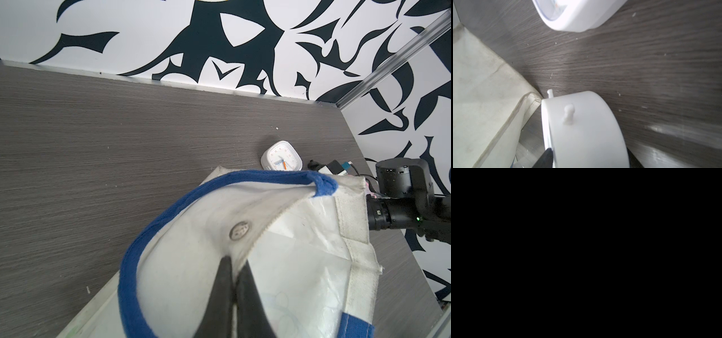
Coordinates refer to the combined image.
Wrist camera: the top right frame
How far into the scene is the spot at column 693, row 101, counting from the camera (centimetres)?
Looks like 6.9 cm.
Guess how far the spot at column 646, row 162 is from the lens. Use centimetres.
Roughly 9.9 cm from the viewpoint.
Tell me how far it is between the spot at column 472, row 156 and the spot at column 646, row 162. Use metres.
I get 0.178 m.
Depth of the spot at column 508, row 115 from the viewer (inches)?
6.3 in, roughly.
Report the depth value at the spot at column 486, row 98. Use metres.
Depth: 0.156 m.
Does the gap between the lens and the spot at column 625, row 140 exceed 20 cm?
no
